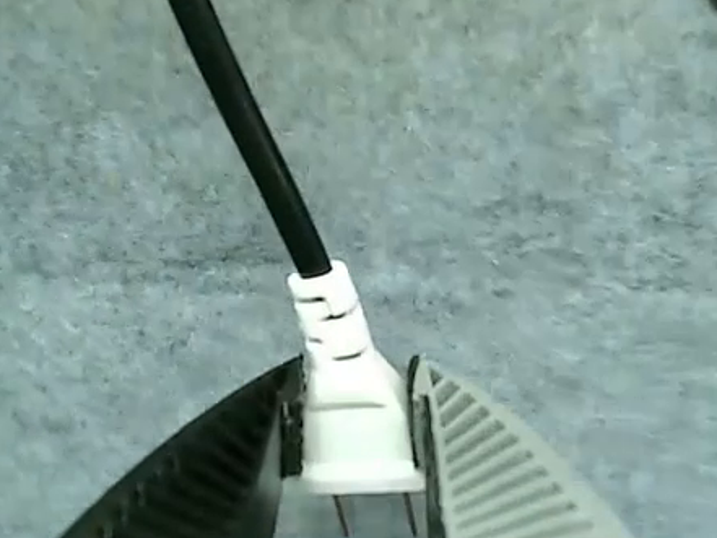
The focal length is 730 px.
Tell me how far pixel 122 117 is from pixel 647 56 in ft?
0.358

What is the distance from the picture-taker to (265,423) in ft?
0.371

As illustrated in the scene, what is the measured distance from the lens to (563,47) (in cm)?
14.6

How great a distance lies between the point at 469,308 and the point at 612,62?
5.7 cm

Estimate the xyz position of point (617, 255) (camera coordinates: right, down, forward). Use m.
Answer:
(0.053, -0.003, 0.151)

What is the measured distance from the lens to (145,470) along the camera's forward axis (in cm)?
9.9

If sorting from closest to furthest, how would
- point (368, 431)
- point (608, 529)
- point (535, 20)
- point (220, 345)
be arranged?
1. point (608, 529)
2. point (368, 431)
3. point (535, 20)
4. point (220, 345)

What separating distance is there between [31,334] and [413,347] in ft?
0.293

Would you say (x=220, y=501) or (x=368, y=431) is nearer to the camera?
(x=220, y=501)

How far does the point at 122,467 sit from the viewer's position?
17.5 centimetres

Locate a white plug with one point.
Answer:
[353, 434]

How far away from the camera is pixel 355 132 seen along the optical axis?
154mm

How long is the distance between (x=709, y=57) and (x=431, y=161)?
0.186ft

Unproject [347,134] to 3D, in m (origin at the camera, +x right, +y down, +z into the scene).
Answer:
(-0.002, -0.028, 0.154)

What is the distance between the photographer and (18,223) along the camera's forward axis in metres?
0.168

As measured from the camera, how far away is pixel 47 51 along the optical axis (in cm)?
15.9

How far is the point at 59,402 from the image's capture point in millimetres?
174

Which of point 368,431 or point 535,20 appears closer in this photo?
point 368,431
